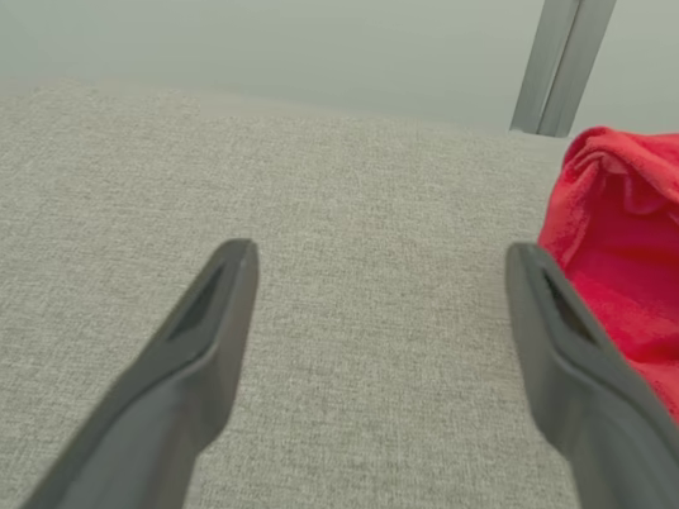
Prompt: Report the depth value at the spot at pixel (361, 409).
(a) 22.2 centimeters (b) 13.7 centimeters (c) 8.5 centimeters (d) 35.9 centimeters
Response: a

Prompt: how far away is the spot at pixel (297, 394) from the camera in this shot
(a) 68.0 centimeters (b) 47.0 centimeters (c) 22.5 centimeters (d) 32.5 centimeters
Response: c

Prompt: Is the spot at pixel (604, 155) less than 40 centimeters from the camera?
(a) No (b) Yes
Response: b

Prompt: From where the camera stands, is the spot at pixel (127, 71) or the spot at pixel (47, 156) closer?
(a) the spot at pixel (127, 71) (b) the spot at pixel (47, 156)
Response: b

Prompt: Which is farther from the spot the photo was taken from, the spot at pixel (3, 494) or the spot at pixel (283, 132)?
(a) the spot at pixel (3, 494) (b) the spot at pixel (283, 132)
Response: b

